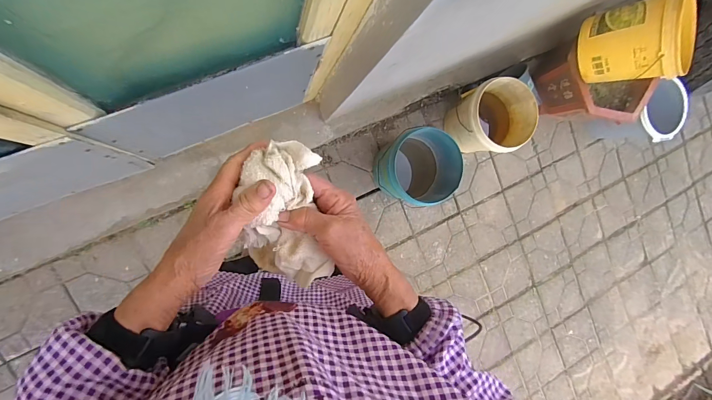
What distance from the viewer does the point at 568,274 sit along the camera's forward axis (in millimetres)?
1645

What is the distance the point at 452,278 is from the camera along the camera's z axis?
1.476 m

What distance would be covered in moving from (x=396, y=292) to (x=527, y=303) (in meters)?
1.509

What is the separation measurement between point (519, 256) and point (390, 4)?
4.385 ft

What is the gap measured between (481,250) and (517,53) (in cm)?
82.5

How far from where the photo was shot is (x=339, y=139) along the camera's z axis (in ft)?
4.329

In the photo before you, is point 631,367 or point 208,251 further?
point 631,367

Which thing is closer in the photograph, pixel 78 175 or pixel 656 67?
pixel 78 175

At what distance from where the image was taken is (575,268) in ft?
5.452

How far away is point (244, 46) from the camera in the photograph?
0.652 meters

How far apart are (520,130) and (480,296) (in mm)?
727

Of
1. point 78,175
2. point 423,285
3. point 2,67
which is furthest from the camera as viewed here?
point 423,285

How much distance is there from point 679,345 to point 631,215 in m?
0.802

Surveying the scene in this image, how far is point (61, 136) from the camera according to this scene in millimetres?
567

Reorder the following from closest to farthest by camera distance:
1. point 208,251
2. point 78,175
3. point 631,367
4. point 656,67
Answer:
point 208,251 < point 78,175 < point 656,67 < point 631,367

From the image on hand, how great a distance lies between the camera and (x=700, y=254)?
189.8 centimetres

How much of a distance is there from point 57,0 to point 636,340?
2467 mm

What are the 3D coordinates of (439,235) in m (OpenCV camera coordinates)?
(0.357, 0.150, 1.454)

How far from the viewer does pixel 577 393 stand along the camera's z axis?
166.2 centimetres

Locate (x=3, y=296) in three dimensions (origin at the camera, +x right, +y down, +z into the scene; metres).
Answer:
(-1.063, 0.291, 1.030)

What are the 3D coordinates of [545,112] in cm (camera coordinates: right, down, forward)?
(82.3, -38.1, 148.8)

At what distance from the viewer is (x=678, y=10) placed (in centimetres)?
96.6

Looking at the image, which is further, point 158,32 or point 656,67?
point 656,67
